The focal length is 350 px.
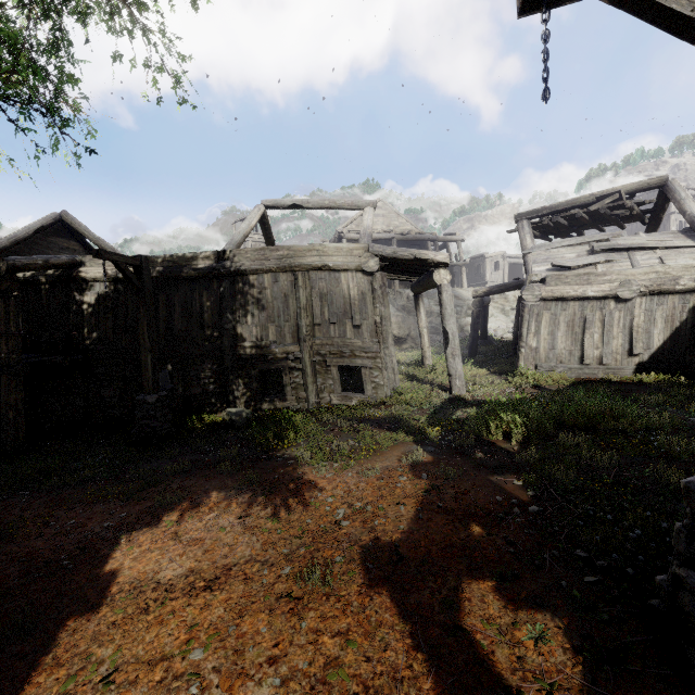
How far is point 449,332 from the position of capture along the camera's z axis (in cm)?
1049

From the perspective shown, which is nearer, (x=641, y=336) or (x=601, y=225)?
(x=641, y=336)

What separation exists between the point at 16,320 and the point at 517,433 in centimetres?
1212

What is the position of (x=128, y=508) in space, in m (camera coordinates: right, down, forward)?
(-3.51, 2.59, 5.58)

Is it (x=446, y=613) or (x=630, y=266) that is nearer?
(x=446, y=613)

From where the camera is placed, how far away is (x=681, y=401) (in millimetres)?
7812

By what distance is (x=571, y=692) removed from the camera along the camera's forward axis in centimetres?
231

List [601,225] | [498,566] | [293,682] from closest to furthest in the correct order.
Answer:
[293,682] → [498,566] → [601,225]

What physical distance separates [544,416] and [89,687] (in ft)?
25.0

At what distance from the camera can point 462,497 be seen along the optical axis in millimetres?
4855

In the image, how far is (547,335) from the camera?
11344 millimetres

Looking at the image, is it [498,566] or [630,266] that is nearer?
[498,566]

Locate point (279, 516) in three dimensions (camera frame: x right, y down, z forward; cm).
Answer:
(-95, 237, 489)

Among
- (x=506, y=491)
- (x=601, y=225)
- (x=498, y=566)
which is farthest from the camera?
(x=601, y=225)

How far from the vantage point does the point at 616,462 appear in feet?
17.5

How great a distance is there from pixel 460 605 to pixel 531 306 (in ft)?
33.4

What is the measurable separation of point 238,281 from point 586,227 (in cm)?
1444

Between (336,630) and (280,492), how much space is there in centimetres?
278

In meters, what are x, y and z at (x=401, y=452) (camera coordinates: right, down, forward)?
(1.03, 2.01, 6.68)

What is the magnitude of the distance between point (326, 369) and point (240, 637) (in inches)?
315

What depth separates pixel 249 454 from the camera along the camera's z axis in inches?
292

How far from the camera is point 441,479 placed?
5.45m

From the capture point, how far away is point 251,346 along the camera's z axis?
10.8m
